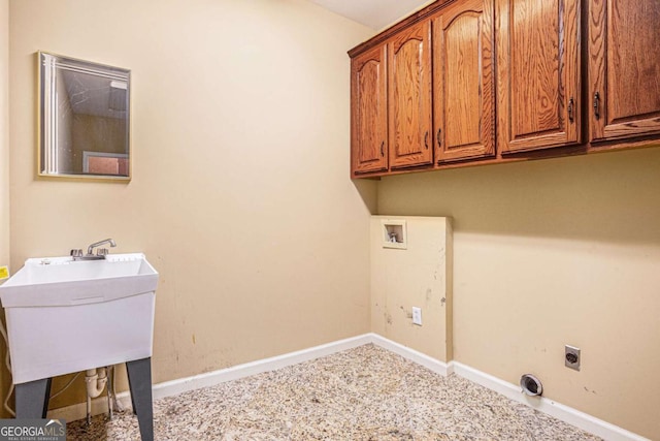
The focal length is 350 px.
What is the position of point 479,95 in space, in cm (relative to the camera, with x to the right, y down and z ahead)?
(75, -63, 177)

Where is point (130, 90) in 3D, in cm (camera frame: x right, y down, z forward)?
(-103, -67, 180)

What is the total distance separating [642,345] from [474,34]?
1621mm

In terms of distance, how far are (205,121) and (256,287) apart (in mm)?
1061

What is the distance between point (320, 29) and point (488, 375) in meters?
2.52

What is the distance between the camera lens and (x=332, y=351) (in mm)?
2553

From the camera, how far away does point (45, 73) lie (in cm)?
162

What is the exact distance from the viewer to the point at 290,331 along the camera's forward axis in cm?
238

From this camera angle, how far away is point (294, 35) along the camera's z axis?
2.36 m

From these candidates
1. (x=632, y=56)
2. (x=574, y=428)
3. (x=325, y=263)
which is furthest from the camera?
(x=325, y=263)

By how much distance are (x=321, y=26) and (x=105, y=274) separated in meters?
2.09

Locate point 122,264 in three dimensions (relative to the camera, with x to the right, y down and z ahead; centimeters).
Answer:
(-102, 22, 171)

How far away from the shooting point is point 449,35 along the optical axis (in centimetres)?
190

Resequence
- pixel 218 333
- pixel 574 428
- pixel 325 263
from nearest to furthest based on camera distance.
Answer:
pixel 574 428 < pixel 218 333 < pixel 325 263

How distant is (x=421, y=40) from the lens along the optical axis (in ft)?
6.77

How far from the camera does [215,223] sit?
2.09 m

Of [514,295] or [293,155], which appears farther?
[293,155]

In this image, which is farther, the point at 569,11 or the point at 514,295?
the point at 514,295

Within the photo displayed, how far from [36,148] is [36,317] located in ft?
2.82

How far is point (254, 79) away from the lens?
2.21 meters

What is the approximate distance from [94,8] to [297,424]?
2.27 m

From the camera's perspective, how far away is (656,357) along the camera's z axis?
1.46 meters

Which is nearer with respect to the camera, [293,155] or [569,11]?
[569,11]
